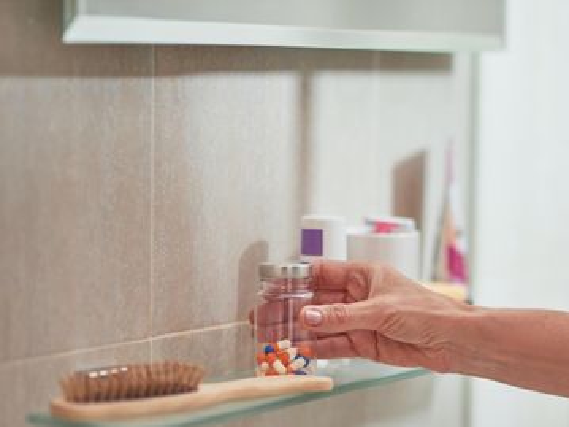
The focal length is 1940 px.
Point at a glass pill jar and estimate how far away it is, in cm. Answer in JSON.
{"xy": [284, 321], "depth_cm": 157.4}
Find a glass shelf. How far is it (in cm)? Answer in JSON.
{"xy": [230, 410], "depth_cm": 143.4}
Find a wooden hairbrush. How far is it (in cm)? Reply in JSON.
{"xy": [164, 391], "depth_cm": 141.2}
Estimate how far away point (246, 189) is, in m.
1.64
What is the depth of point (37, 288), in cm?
143.8
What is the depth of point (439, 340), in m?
1.61
